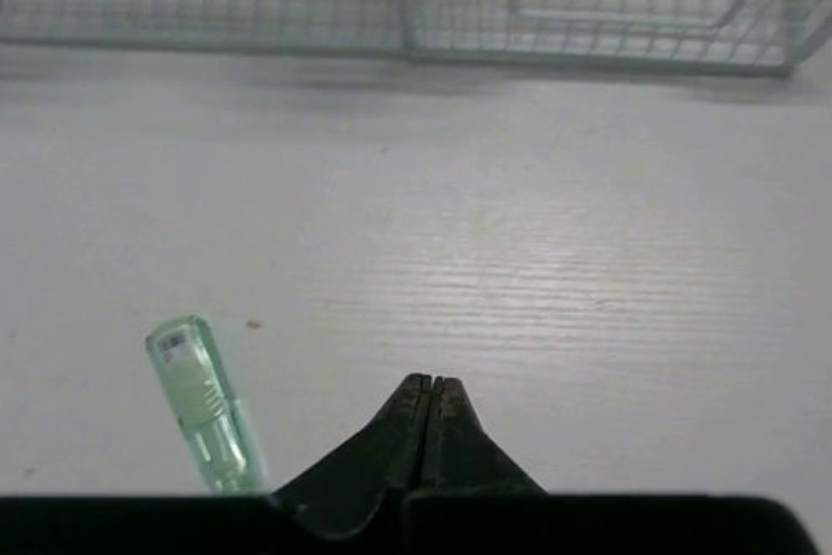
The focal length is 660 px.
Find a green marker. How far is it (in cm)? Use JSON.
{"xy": [181, 345], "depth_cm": 29.1}
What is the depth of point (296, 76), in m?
0.32
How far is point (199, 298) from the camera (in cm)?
30.4
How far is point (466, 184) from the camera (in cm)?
30.7
